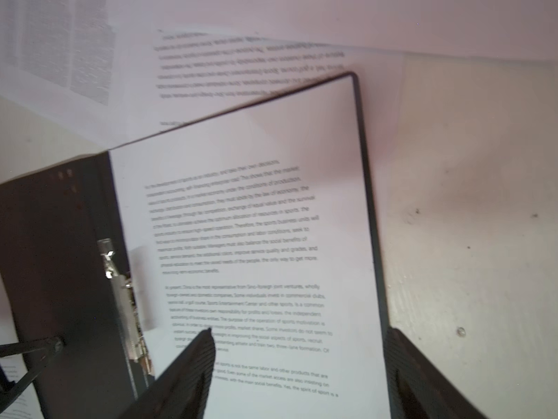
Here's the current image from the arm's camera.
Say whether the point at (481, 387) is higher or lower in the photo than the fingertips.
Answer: The point at (481, 387) is lower in the photo.
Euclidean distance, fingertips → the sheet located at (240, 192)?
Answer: Around 10.7 cm, I'd say.
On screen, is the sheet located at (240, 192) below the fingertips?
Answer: No.
